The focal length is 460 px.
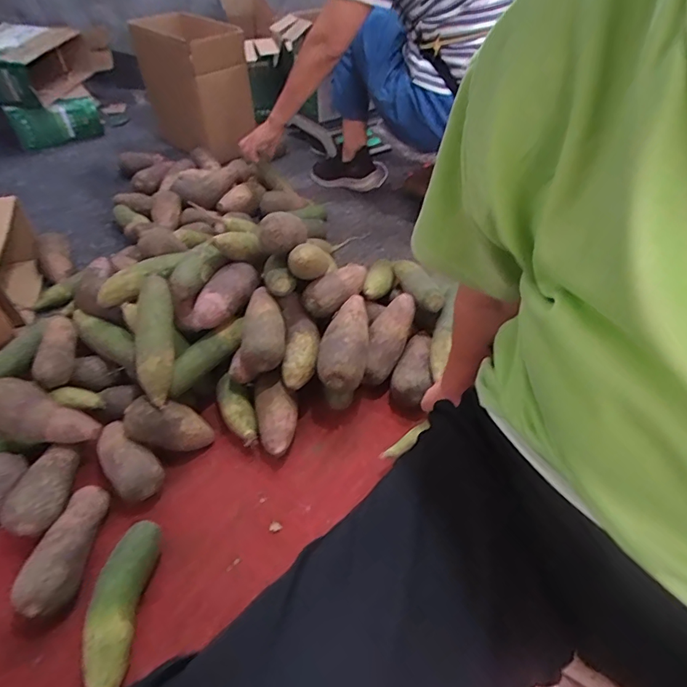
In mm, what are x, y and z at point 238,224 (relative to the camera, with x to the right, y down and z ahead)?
(-240, -273, 1051)

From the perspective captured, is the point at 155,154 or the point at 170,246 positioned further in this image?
the point at 155,154

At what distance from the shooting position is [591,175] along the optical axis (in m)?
0.198

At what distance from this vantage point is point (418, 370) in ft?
2.572

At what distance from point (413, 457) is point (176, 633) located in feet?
1.383

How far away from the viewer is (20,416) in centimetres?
70.9

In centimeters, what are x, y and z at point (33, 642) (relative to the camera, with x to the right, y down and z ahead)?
(-38.9, 37.5, 57.6)

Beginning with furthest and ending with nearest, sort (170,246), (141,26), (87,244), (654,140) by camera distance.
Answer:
(141,26) > (87,244) > (170,246) > (654,140)

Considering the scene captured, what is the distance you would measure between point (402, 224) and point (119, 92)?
5.013ft

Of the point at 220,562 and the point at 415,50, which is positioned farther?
the point at 415,50

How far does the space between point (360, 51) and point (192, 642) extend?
51.09 inches

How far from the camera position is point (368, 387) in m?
0.814

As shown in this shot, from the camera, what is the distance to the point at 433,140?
106.1cm

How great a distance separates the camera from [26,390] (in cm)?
71.6

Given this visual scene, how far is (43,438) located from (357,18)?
102.9 centimetres

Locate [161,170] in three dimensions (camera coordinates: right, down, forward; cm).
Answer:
(-53.5, -50.8, 135.0)

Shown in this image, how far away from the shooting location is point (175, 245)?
96.3 centimetres

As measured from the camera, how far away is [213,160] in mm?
1423

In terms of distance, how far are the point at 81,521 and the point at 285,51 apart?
170.8 centimetres

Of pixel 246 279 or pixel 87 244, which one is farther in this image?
pixel 87 244

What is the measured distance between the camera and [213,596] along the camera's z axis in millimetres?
606

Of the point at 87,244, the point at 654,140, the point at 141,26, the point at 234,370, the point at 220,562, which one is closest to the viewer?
the point at 654,140

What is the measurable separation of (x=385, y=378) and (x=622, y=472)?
60.7cm
